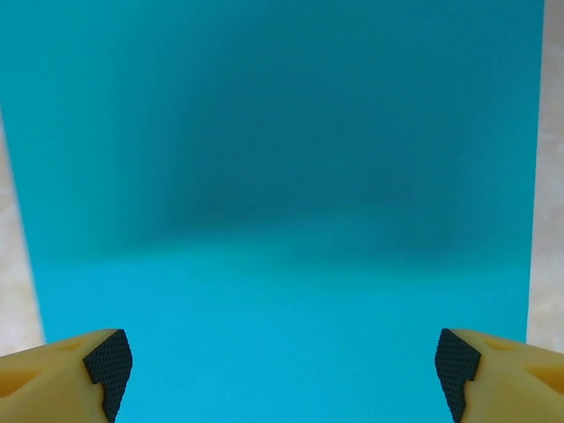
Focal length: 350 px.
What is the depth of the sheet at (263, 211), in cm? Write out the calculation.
Actual span ≈ 19.6 cm
Edges: (21, 211), (531, 211)
Span in pixels = 531 − 21 = 510 px
Depth = focal length × actual span / span in pixels = 350 × 19.6 / 510 = 13.5 cm
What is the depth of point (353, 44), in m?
0.121
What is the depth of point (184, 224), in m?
0.134
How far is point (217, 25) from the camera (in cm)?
12.1
